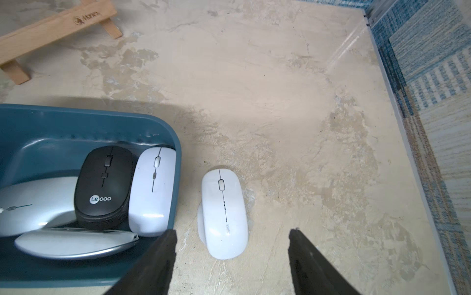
| claw tip to the white mouse at pixel (36, 203) distance | 10.3in |
